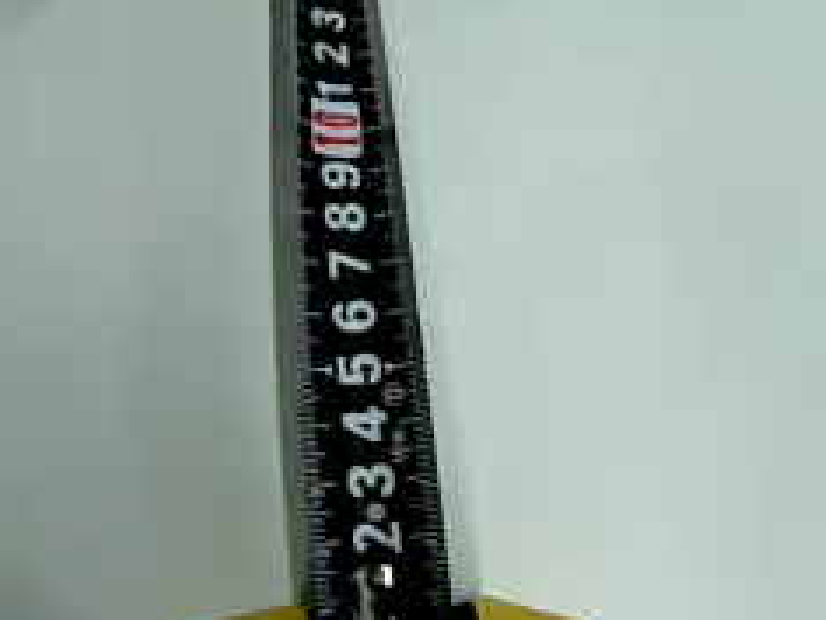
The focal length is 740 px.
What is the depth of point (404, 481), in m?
0.116
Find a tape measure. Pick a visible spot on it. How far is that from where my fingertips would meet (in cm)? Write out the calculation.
Where the fingertips would meet: pixel (409, 574), depth ≈ 12.5 cm
Tape measure: pixel (376, 569), depth ≈ 10.9 cm
Ahead = object depth - fingertip depth = 10.9 - 12.5 = -1.6 cm
Right of the fingertips ≈ -0.6 cm
Down from the fingertips ≈ -0.9 cm
Straight-line distance = √(ahead² + right² + down²) = √((-1.6)² + (-0.6)² + (-0.9)²) = 1.9 cm
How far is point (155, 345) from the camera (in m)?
0.143
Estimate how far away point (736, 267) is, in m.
0.149
